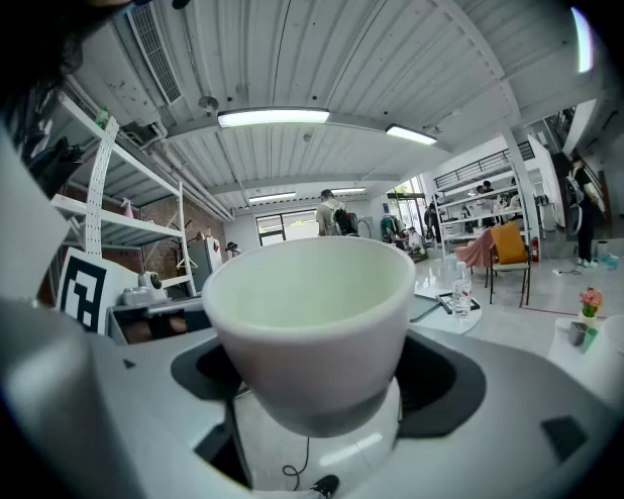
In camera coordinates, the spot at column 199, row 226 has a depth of 2.97 m.
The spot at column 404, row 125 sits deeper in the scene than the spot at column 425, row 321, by 1.50 m.
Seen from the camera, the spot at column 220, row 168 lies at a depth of 2.47 m.
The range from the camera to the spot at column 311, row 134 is 2.15 m.
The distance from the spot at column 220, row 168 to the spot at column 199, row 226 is 1.39 m.
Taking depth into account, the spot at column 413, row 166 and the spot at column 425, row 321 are 4.78 m apart.
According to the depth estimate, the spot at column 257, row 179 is 3.27 m from the camera.
